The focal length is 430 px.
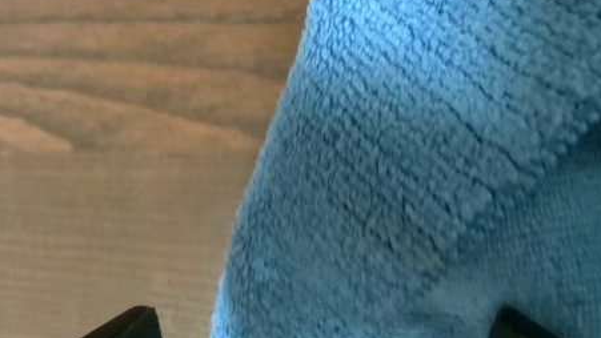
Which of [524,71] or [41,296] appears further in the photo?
[41,296]

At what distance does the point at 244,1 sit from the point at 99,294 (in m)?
0.111

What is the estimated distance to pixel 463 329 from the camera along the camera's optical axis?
100 mm

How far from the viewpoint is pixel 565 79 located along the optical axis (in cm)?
7.4

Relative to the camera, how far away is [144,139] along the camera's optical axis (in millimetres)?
148

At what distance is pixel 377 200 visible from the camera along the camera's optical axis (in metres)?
0.089

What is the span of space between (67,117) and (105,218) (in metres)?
0.039

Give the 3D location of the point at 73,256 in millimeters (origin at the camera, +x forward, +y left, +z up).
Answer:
(157, 81, -31)

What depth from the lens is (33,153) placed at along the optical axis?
16.3 centimetres

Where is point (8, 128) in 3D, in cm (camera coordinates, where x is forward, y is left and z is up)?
(16.7, 11.0, 1.5)

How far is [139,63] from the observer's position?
14.9 cm

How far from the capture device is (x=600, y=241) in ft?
0.270

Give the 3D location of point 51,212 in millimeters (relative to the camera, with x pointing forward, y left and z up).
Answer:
(160, 90, -16)

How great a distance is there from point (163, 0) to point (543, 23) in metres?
0.117

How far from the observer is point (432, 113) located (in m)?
0.084

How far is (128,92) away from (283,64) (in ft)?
0.184

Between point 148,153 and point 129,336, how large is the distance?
0.076 meters

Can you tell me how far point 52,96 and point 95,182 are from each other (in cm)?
3.7

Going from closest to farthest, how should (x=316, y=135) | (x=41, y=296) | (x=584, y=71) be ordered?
(x=584, y=71), (x=316, y=135), (x=41, y=296)

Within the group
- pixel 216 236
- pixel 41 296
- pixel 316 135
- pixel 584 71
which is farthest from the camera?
pixel 41 296

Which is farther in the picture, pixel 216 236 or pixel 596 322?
pixel 216 236

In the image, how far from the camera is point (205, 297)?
0.140 m

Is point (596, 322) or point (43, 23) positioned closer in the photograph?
point (596, 322)
